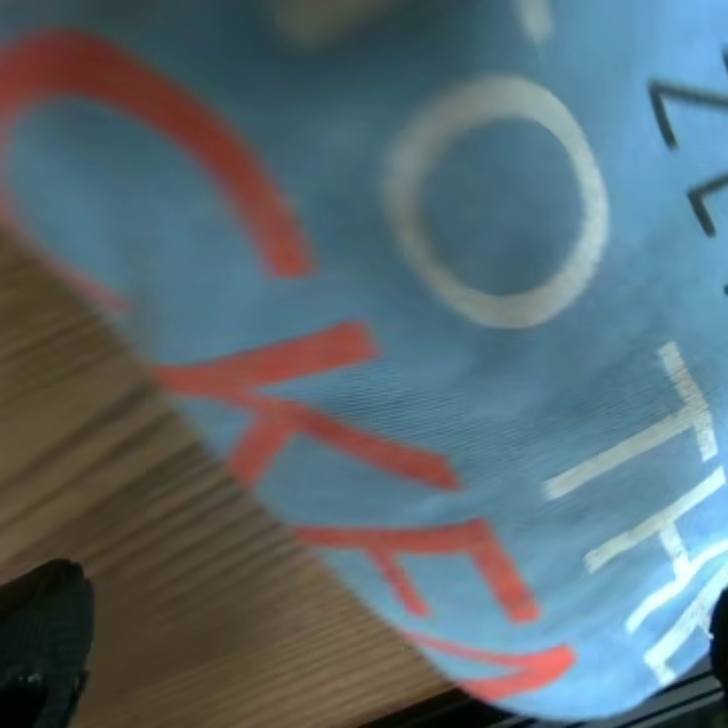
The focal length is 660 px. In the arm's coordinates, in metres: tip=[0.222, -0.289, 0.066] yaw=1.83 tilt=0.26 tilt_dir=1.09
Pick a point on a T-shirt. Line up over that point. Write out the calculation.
T-shirt: at (532, 259)
Spot straight below the gripper: (368, 449)
Error right in the image ≈ 0.027 m
Error up in the image ≈ 0.035 m
Image right, in the arm's axes = (cos(yaw), sin(yaw)) = (cos(1.83), sin(1.83)) = (-0.256, 0.967)
Image up, in the arm's axes = (-sin(yaw), cos(yaw)) = (-0.967, -0.256)
Move = error right * image right + error up * image up = 0.027 * (-0.256, 0.967) + 0.035 * (-0.967, -0.256) = (-0.041, 0.017) m
Target = tip + move = (0.222, -0.289) + (-0.041, 0.017) = (0.181, -0.272) m
Length of the move = sqrt((-0.041)^2 + 0.017^2) = 0.044 m
Lined up to begin with (within 0.02 m)? 0.044 >= 0.02, so no
